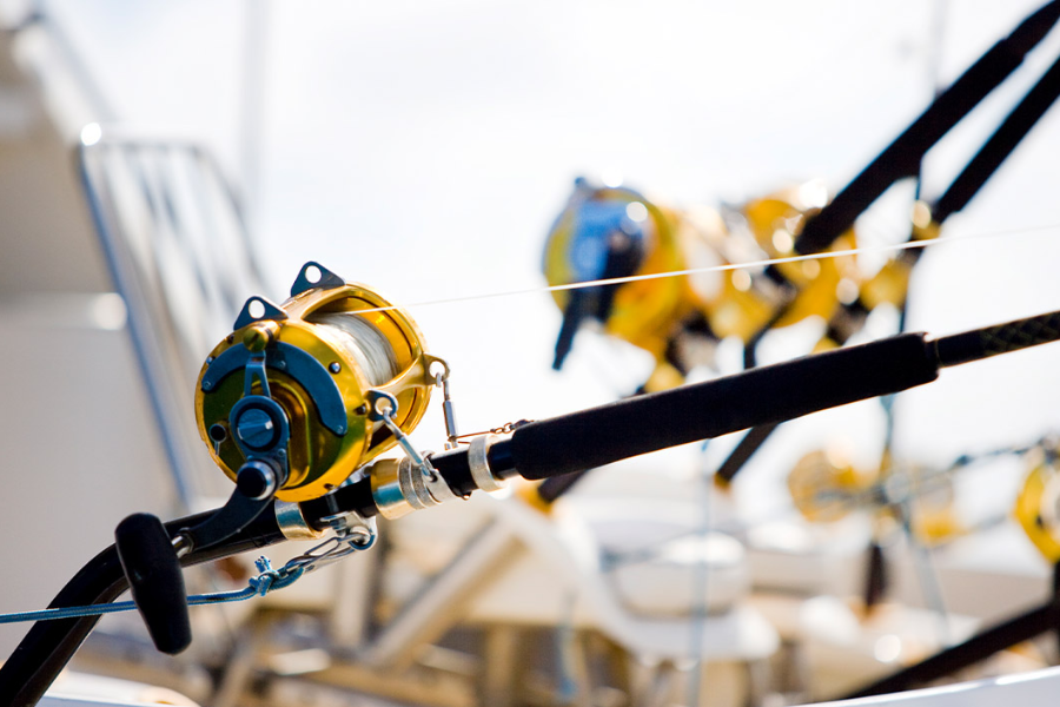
From the reel handle knob at (x=154, y=580) to the black foam rod grip at (x=722, y=404) it is 0.352 m.
The distance of the point at (x=287, y=339) from the fishing reel at (x=296, y=429) is about 0.054 m.
The depth of the point at (x=287, y=339) is 0.924 m.
From where the picture was taken, the fishing reel at (x=296, y=429) is about 0.924 m away.
The point at (x=79, y=598) and the point at (x=362, y=462) sit about 0.198 m from each other.
Looking through the camera, the reel handle knob is about 0.896 m away.
Relative to the camera, the black foam rod grip at (x=722, y=404) sits at a depth of 0.921 m.
Measured from the camera, the point at (x=830, y=394) is 0.922 m away.
